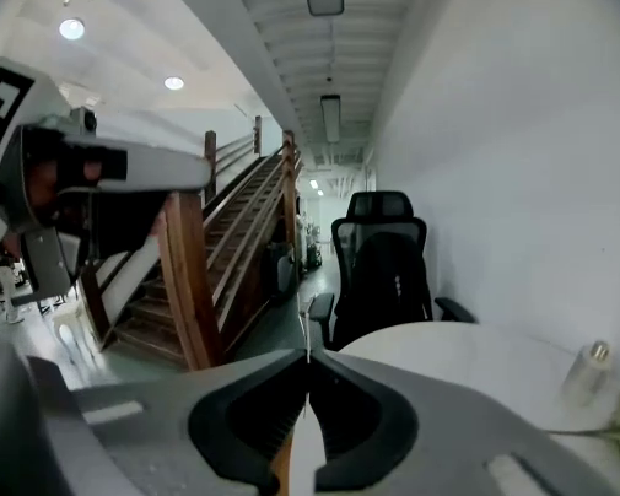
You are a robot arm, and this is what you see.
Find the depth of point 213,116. 2898 mm.
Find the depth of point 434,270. 954 mm.
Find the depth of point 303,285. 2883 mm.
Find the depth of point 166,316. 1263 mm.
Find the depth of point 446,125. 736 mm.
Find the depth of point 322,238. 4125 mm.
